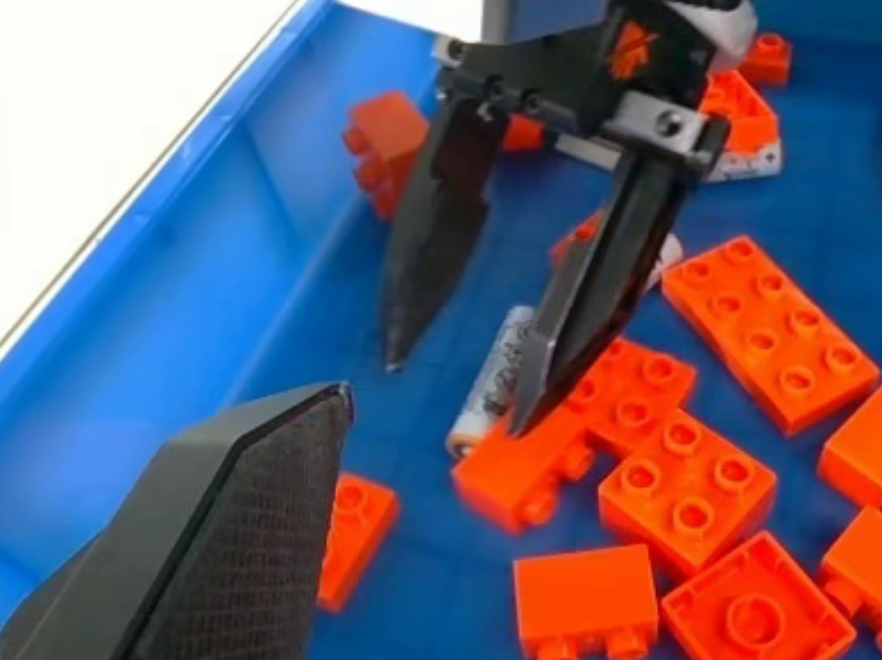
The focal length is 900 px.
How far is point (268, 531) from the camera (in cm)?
7.7
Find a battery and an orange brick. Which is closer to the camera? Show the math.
Battery: pixel (493, 393), depth: about 22.8 cm
Orange brick: pixel (583, 602), depth: about 18.9 cm
Depths: 18.9 < 22.8
Closer to the camera: orange brick
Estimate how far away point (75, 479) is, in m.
0.19
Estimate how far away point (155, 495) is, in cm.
6.9
